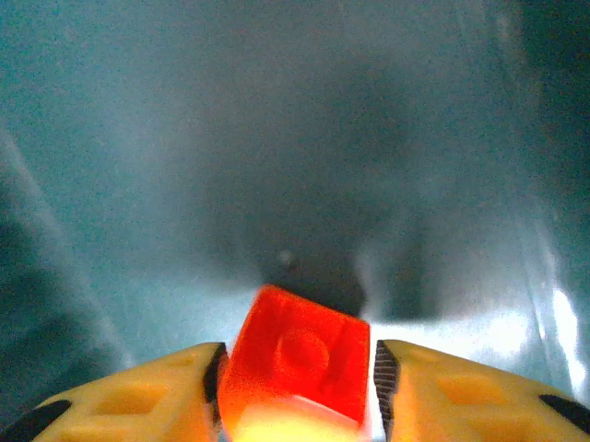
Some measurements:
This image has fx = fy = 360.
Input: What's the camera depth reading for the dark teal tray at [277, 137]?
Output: Approx. 92 millimetres
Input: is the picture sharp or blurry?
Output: pretty blurry and grainy
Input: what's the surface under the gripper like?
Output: it's a smooth, slightly shiny dark grey-teal surface, like the bottom of a tray or bin.
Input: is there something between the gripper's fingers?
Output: yes, there is
